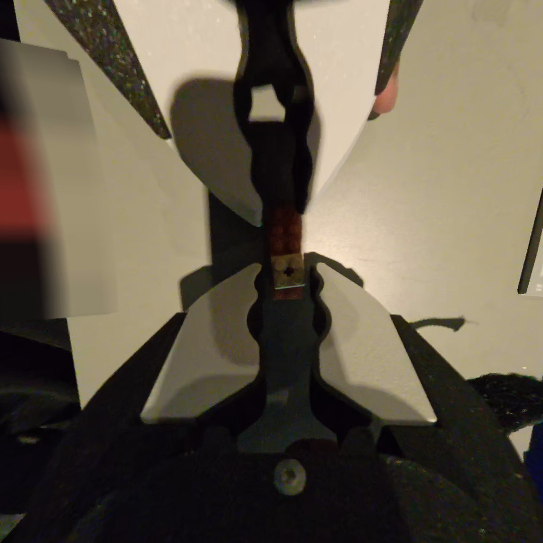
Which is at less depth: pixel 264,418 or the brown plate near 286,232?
Pretty sure it's the brown plate near 286,232.

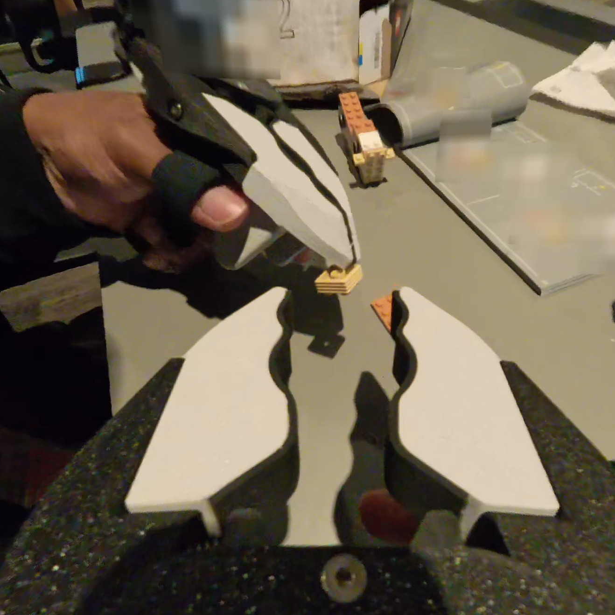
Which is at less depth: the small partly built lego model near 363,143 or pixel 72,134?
Pretty sure it's pixel 72,134.

